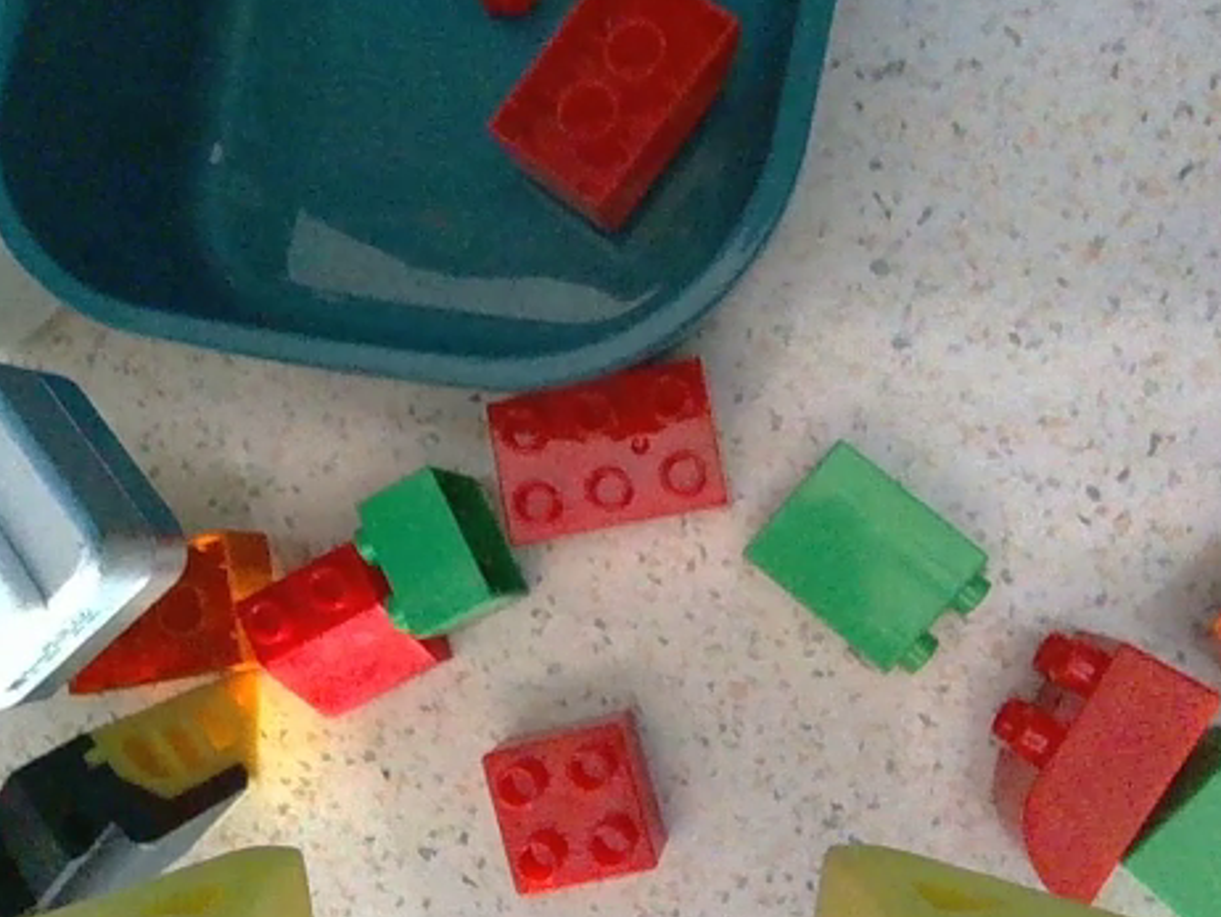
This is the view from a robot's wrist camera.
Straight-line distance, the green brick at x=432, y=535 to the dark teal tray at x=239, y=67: 0.14 m.
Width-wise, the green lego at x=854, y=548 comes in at 0.04 m.
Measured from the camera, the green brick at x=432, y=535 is 0.22 m away.
